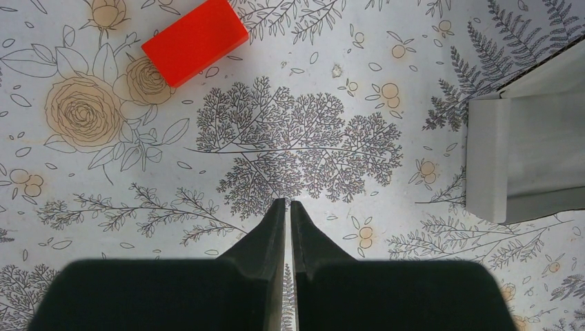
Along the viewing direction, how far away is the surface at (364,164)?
roughly 19.5 cm
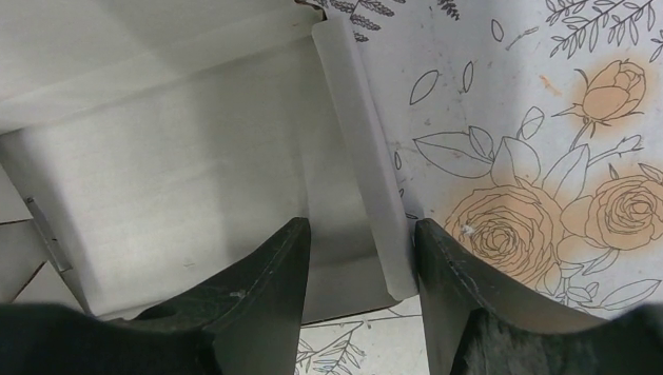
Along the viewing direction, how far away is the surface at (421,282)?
roughly 13.1 cm
